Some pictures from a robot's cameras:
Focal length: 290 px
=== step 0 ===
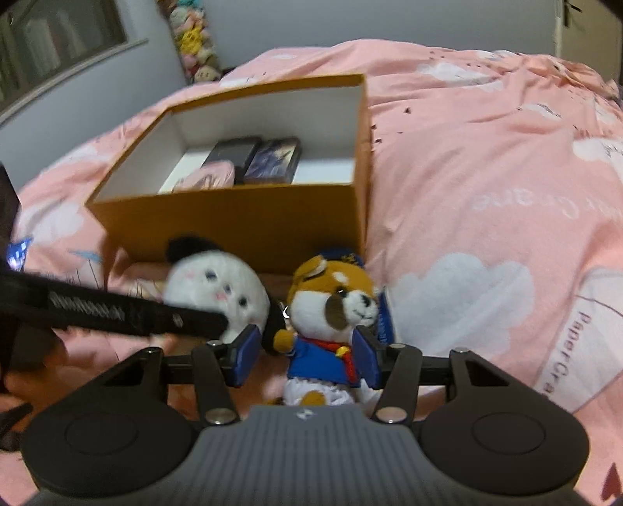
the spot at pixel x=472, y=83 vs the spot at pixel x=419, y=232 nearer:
the spot at pixel x=419, y=232
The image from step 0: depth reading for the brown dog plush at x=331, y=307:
17.5 centimetres
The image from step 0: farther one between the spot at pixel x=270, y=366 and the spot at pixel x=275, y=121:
the spot at pixel x=275, y=121
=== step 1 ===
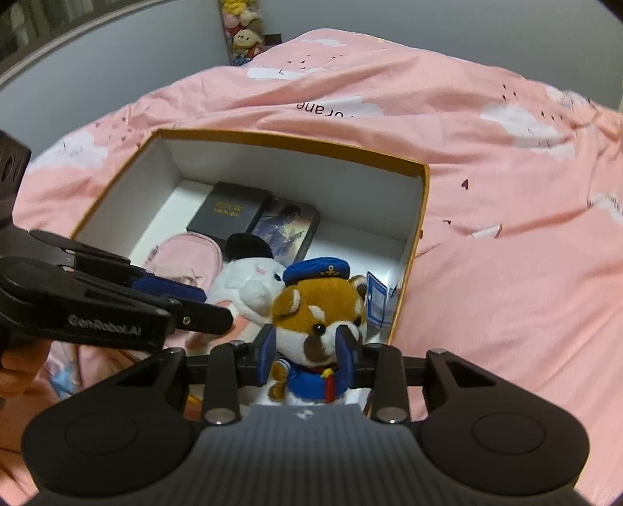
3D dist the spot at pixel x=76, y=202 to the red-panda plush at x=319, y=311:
38.5 centimetres
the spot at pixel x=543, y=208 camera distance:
29.8 centimetres
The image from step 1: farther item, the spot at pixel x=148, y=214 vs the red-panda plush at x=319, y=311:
the spot at pixel x=148, y=214
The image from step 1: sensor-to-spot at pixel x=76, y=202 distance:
31.9 centimetres
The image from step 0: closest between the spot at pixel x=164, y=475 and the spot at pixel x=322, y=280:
the spot at pixel x=164, y=475
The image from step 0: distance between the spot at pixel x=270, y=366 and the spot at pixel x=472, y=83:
70.1 centimetres
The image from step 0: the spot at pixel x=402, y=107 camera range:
42.6 centimetres
